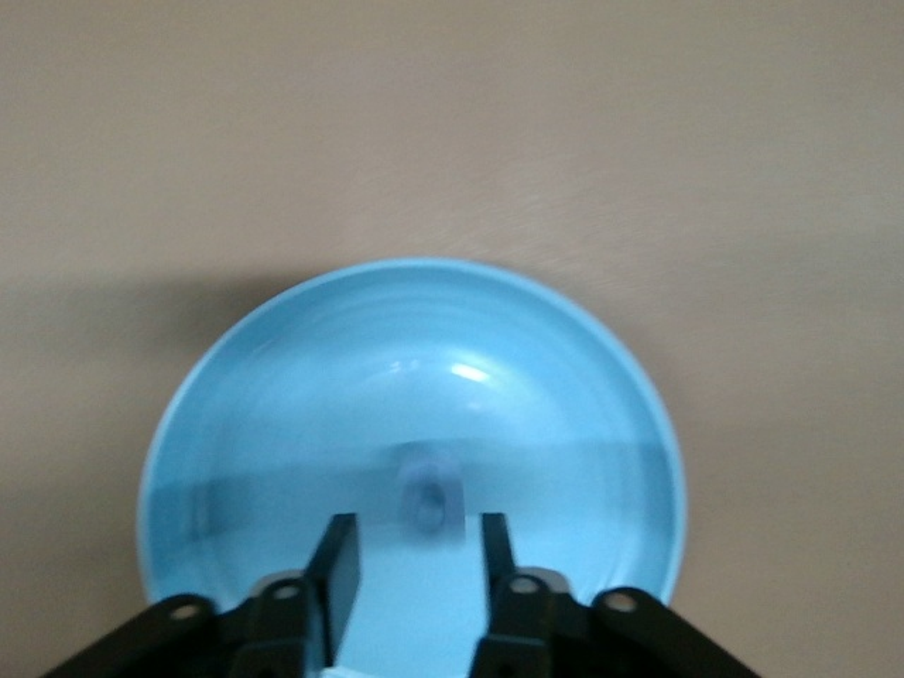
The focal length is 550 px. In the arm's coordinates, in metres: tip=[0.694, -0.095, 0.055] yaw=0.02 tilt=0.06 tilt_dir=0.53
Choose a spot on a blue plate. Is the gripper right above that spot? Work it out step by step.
Blue plate: at (283, 367)
Going straight down, the gripper lands at: (419, 486)
Error right in the image ≈ -0.050 m
Error up in the image ≈ 0.047 m
Image right, in the arm's axes = (cos(yaw), sin(yaw)) = (cos(0.02), sin(0.02)) = (1.000, 0.020)
Image up, in the arm's axes = (-sin(yaw), cos(yaw)) = (-0.020, 1.000)
Move = error right * image right + error up * image up = -0.050 * (1.000, 0.020) + 0.047 * (-0.020, 1.000) = (-0.051, 0.046) m
New position = tip + move = (0.694, -0.095) + (-0.051, 0.046) = (0.643, -0.049) m
Distance to move = sqrt((-0.051)^2 + 0.046^2) = 0.069 m
Lined up (within 0.02 m)? 0.069 >= 0.02, so no
